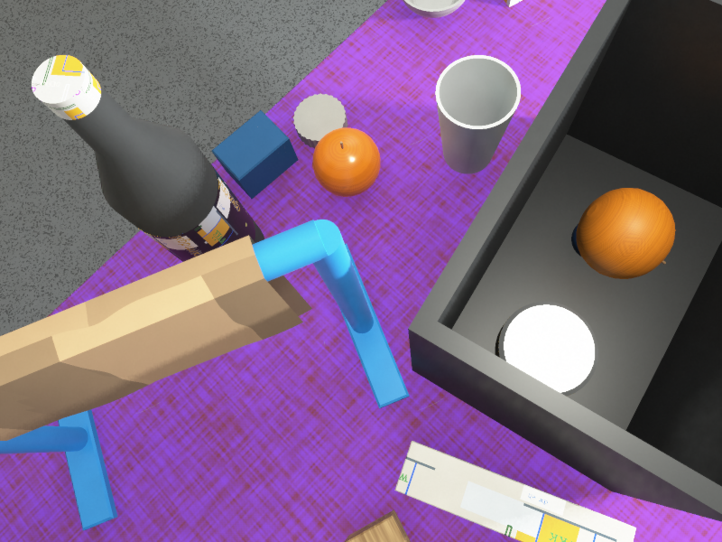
> What's the depth to the cup @ x=475, y=103 in inches? Digits only.
22.5
> From where this photo was taken, how far away is pixel x=444, y=485 in inches? Digits only.
19.3
> please estimate depth for the bottle @ x=146, y=166
(in inches) Digits only.
15.2
> is the camera less than 9 inches away from the can @ x=550, y=345
no
> Give me the depth of the cap @ x=319, y=117. (in inches) Digits only.
24.3
> Need depth of pixel x=31, y=172 from the camera. (in inches) Digits only.
58.5
> Compute the depth of pixel x=551, y=300 in camera coordinates. (in inches) Digits only.
22.0
